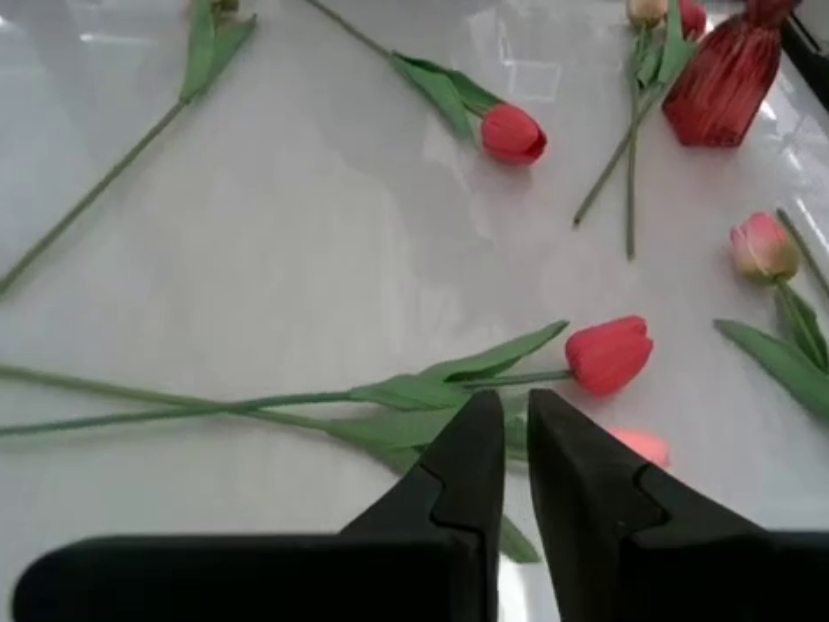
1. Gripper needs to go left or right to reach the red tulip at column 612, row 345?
right
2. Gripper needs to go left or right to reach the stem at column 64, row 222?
left
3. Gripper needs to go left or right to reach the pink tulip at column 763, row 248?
right
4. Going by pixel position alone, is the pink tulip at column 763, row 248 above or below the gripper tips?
above
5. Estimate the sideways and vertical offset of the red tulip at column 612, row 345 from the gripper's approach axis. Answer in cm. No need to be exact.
6 to the right, 6 down
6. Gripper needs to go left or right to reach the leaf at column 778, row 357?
right
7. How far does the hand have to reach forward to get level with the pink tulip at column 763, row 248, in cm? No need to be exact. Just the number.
25
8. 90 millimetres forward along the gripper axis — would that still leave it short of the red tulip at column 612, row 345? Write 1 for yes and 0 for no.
1
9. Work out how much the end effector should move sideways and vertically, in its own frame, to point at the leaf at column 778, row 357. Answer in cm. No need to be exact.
17 to the right, 8 down
